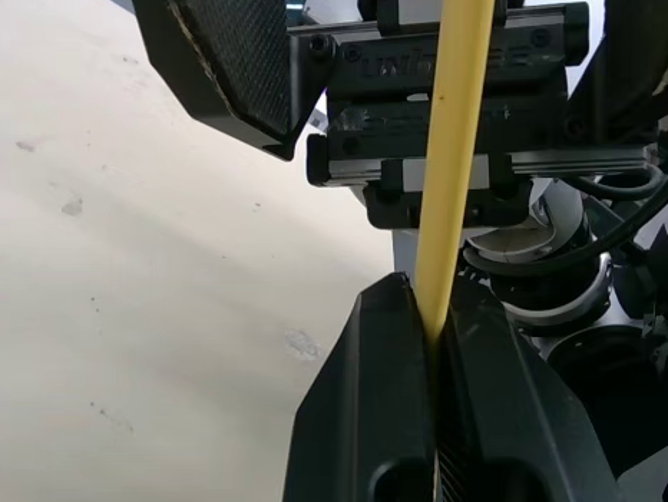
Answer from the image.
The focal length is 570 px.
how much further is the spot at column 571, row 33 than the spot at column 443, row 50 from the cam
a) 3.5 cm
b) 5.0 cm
b
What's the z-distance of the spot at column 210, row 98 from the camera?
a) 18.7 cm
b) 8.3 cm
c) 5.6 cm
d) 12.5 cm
b
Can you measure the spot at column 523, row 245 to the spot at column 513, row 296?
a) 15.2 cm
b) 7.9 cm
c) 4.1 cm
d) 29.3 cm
c
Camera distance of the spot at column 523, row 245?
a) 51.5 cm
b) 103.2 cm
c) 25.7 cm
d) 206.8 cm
c
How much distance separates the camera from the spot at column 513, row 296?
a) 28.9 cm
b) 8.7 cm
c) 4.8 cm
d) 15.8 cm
a
